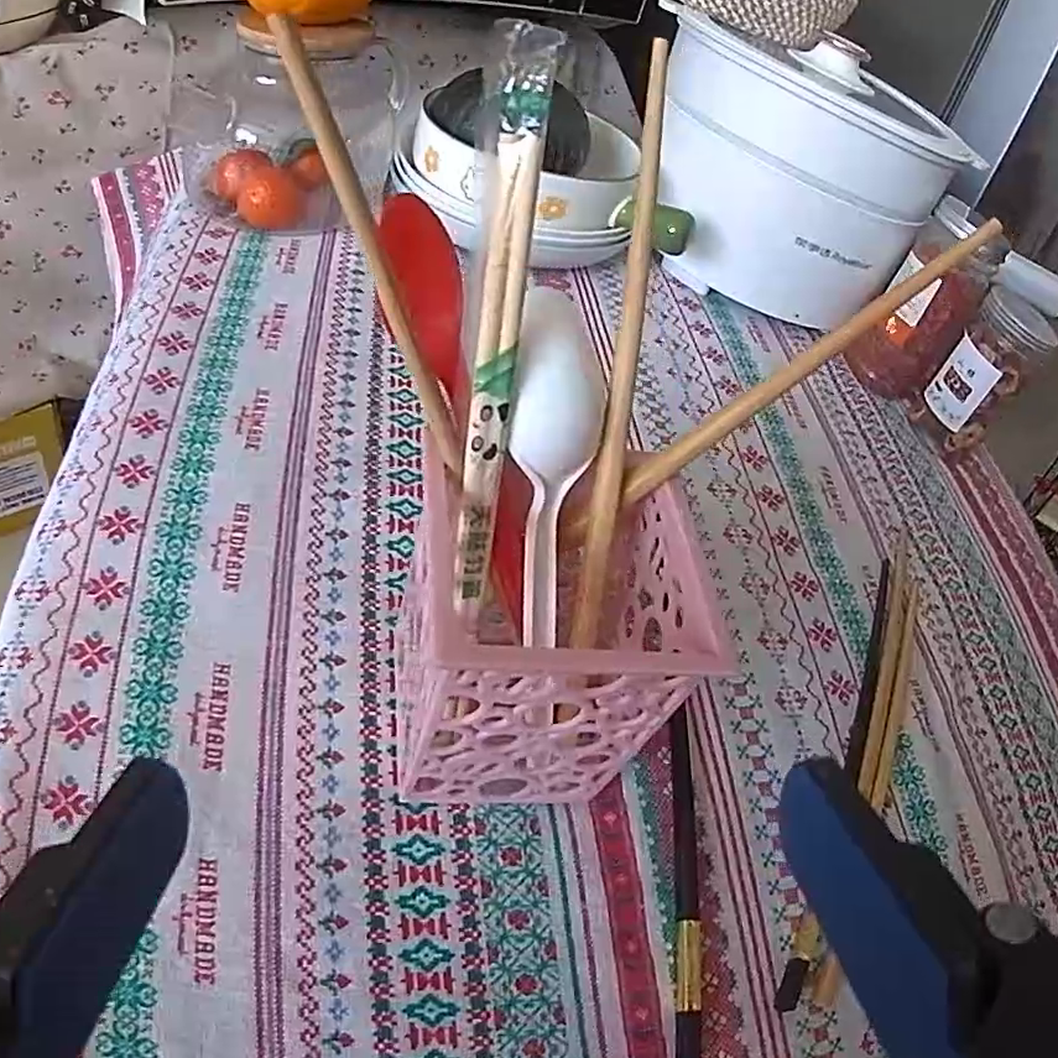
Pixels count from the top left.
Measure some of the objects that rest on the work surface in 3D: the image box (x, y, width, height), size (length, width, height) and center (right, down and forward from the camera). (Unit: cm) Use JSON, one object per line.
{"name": "pink plastic basket", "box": [397, 475, 337, 328], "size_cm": [8.1, 6.2, 9.7], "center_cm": [-0.4, 3.9, 22.1]}

